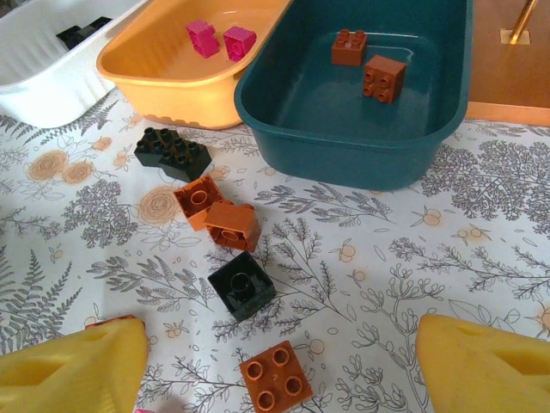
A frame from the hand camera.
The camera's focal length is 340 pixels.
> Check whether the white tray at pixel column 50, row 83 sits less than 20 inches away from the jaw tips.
yes
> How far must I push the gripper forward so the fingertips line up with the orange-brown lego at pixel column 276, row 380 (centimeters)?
5.5 centimeters
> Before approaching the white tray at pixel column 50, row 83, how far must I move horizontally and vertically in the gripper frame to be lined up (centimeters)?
left 21.9 centimeters, up 4.3 centimeters
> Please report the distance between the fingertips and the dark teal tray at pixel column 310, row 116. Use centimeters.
26.0 centimeters
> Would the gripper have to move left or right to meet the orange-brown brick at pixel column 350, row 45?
right
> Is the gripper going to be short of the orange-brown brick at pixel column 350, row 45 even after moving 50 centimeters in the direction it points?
no
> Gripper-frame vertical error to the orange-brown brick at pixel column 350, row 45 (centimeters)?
up 7.7 centimeters
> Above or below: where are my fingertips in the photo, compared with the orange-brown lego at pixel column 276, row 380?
above
